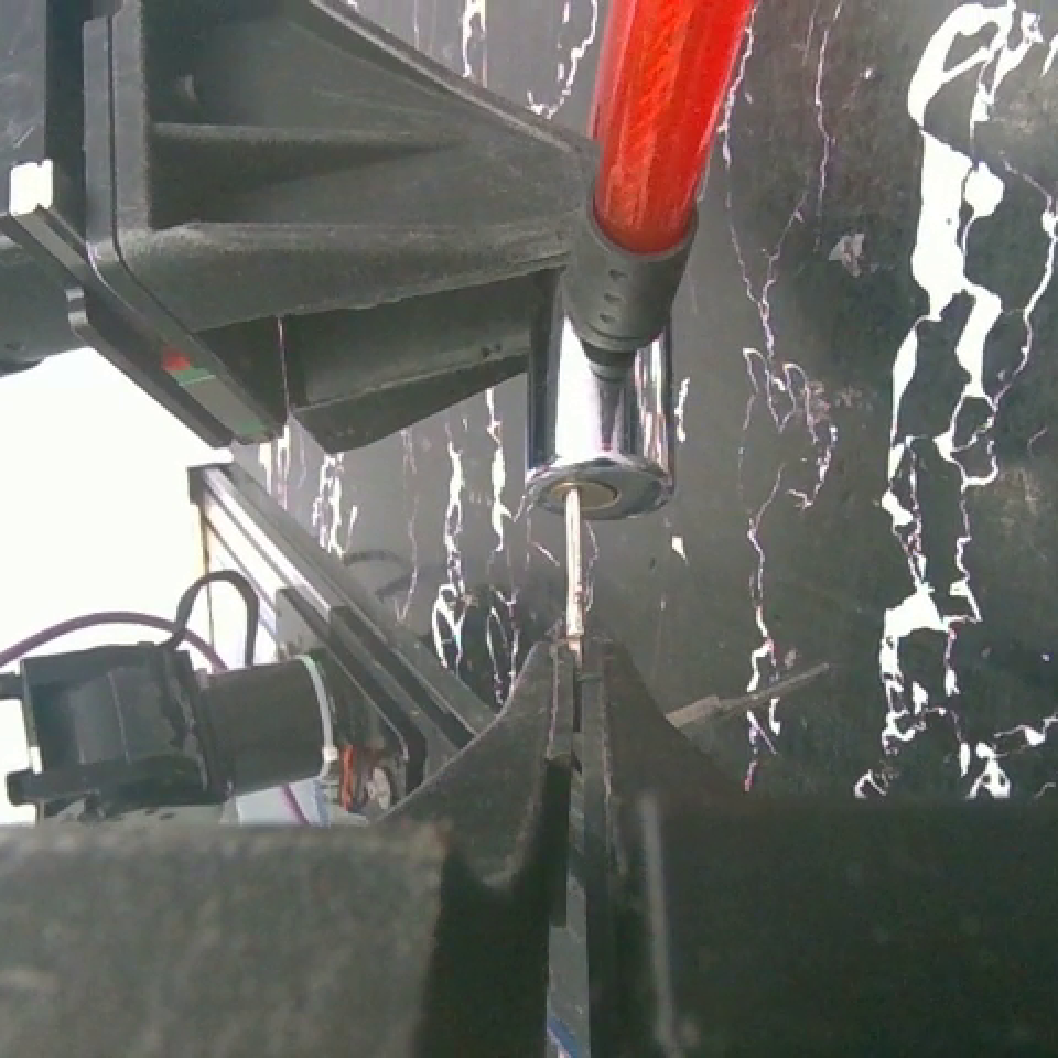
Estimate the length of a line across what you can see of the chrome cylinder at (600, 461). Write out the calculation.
Physical span ≈ 2.6 cm
Edges: (599, 519), (603, 360)
Span in the image = √((603 − 599)² + (519 − 360)²) = 159 px
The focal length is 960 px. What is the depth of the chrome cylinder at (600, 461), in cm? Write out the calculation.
Depth = focal length × physical span / span in the image = 960 × 2.6 / 159 = 15.7 cm
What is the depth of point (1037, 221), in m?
0.155
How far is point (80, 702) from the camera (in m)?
0.408
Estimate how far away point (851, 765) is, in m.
0.205
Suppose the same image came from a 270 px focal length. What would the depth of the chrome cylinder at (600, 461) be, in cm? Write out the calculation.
Depth = focal length × physical span / span in the image = 270 × 2.6 / 159 = 4.4 cm
